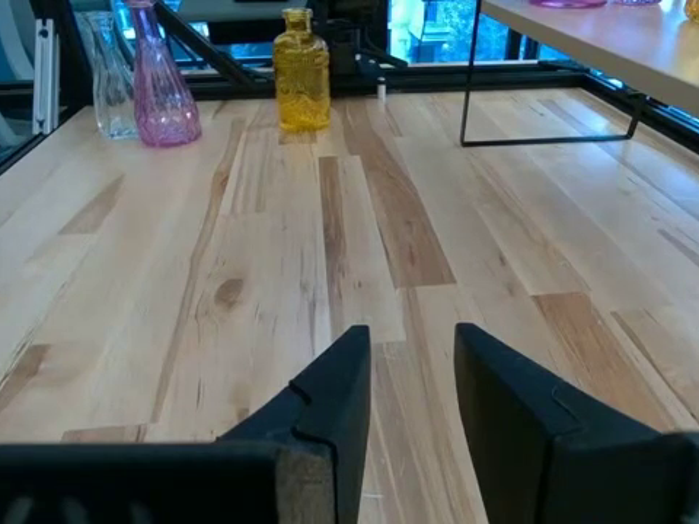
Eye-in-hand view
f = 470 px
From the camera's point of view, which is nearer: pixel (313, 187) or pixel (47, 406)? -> pixel (47, 406)
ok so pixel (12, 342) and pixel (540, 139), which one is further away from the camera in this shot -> pixel (540, 139)
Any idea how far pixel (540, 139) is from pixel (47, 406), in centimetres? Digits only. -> 52.3
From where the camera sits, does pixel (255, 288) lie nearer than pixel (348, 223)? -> yes
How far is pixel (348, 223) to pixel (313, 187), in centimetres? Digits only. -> 7.7
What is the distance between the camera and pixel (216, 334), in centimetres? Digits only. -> 28.8
